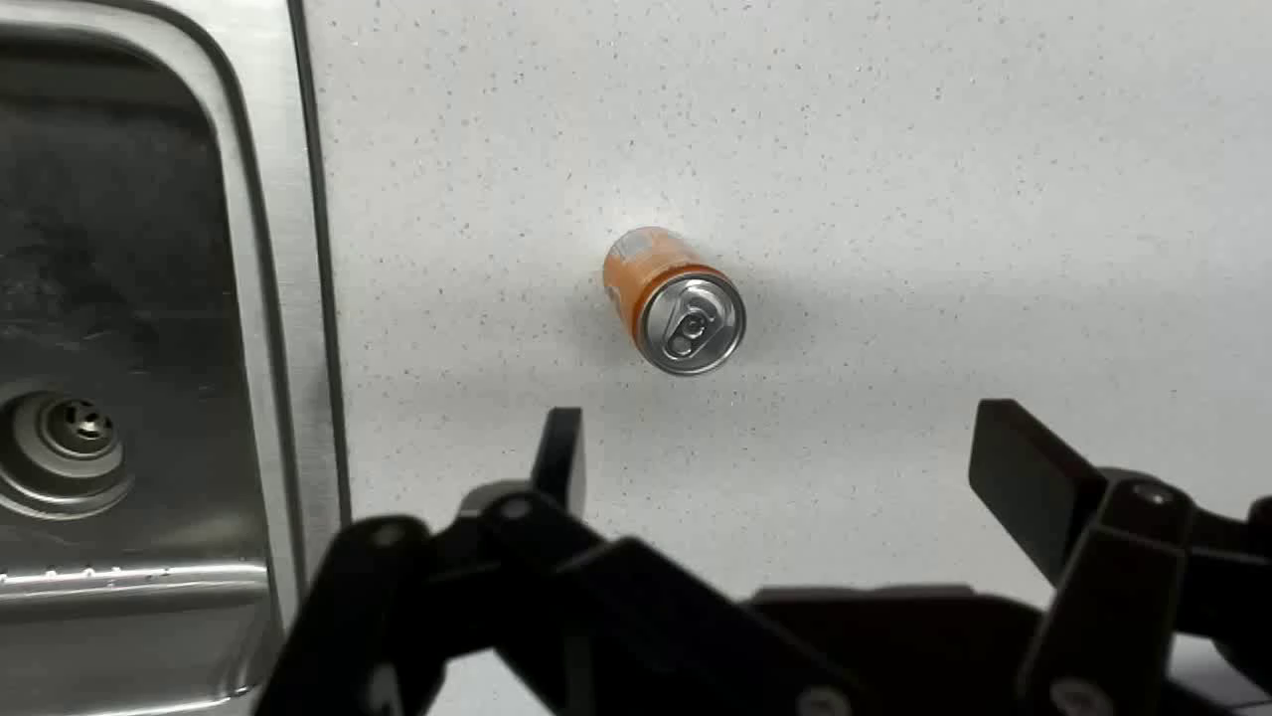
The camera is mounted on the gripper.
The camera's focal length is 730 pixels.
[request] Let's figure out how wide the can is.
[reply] Roughly 0.052 m.
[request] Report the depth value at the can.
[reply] Roughly 0.342 m.
